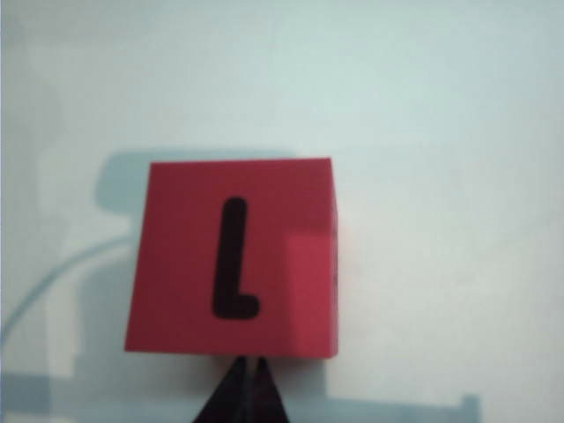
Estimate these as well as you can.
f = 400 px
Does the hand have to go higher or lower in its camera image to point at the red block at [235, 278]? Up
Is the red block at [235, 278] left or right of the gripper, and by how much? 0.3 cm left
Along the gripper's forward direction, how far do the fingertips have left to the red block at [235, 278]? About 0.6 cm
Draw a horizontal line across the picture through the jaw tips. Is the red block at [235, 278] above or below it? Above
